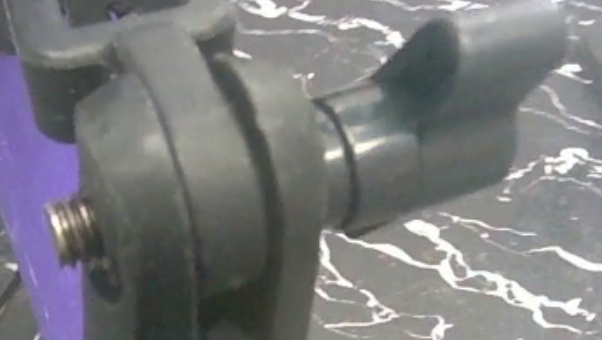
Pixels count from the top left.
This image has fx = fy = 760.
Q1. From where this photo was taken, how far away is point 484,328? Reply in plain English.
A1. Depth: 42.2 cm.

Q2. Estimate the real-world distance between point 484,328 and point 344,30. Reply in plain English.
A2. My estimate is 28.0 cm.

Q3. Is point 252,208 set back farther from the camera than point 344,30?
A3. No

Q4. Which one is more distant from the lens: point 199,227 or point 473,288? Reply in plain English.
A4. Farther: point 473,288

